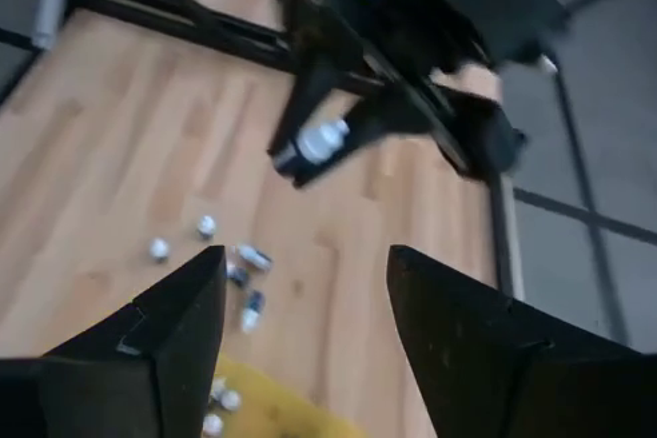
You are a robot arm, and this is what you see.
If the photo were rotated 90 degrees clockwise, which would be further right: the white-capped vial @ [207, 223] or the small vial @ [249, 319]? the white-capped vial
Would turning the camera right swing it away from or toward the white-capped vial @ [207, 223]? away from
If rows were numbered upward starting from the bottom edge, which of the white-capped vial @ [207, 223] or the small vial @ [249, 319] would be in a lower-numbered row? the small vial
To put the white-capped vial @ [207, 223] dead centre, is aiming the camera a bit more to the left the correct fix? yes
